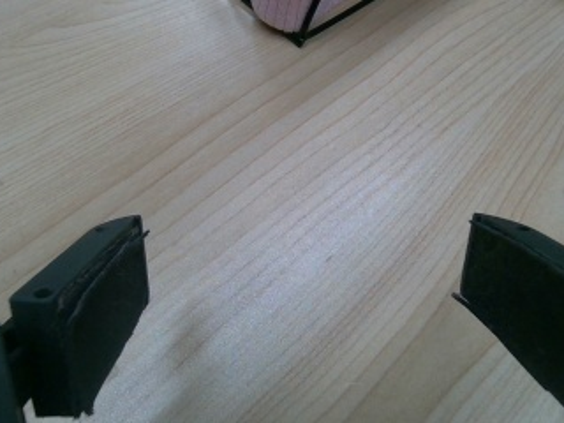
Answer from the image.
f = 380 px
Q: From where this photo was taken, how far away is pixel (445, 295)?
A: 5.7 inches
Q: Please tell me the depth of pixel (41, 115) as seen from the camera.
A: 6.7 inches
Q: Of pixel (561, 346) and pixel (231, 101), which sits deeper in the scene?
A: pixel (231, 101)
